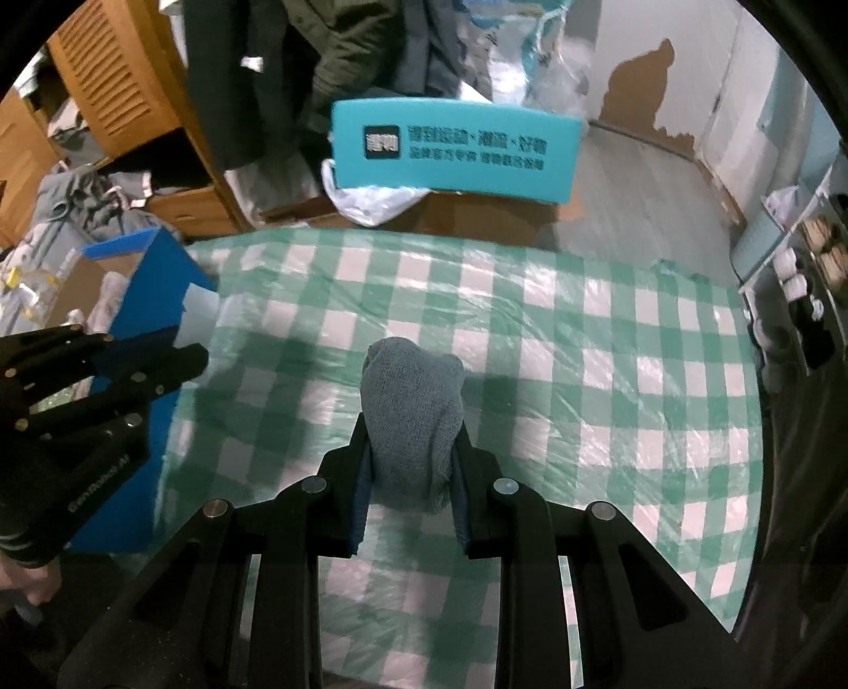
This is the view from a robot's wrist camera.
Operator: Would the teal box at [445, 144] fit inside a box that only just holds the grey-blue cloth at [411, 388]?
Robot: No.
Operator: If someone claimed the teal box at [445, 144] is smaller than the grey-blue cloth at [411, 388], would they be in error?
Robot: Yes.
